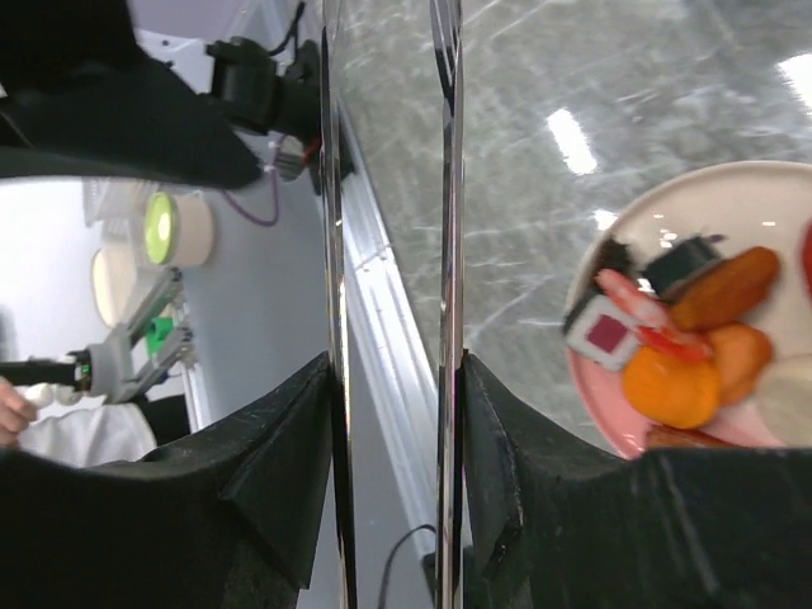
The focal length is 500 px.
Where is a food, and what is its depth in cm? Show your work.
Position in the image: (737, 286)
Endpoints: (678, 325), (778, 258)
Apparent span = sqrt((778 - 678)^2 + (325 - 258)^2) = 120 px
Physical span: about 6.6 cm
Distance from the camera = focal length * physical span / apparent span = 500 * 6.6 / 120 = 27.5 cm
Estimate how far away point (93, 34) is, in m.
0.171
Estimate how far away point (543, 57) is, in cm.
40.4
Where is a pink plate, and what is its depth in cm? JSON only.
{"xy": [751, 202], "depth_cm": 29.6}
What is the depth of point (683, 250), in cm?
28.5
